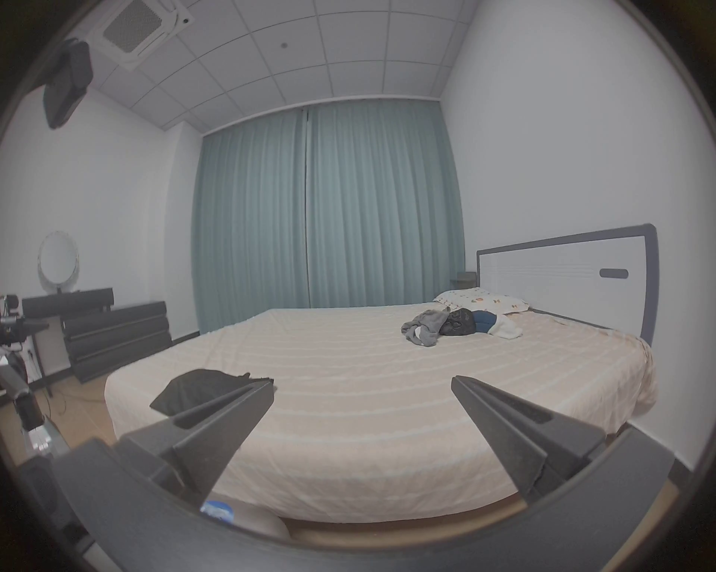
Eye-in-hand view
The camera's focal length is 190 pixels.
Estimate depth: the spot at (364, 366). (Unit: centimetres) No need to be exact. around 60 cm
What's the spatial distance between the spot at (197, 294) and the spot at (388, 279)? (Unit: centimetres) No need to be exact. around 241 cm
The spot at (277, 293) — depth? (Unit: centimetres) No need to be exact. around 205 cm
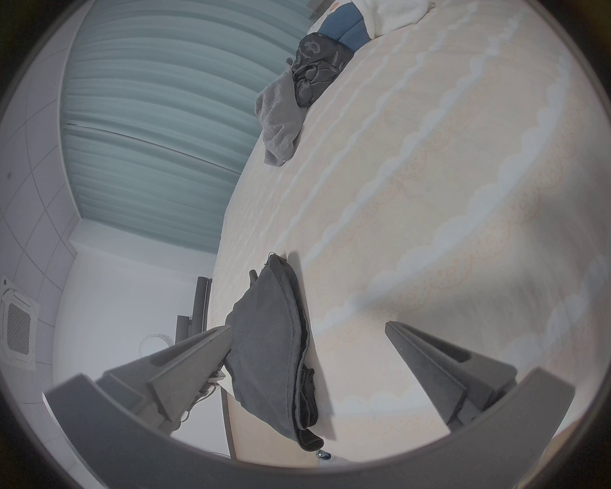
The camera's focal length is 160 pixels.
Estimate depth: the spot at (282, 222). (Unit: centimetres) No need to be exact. around 28 cm
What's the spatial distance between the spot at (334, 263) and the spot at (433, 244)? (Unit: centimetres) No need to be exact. around 9 cm
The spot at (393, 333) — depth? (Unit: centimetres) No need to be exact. around 8 cm
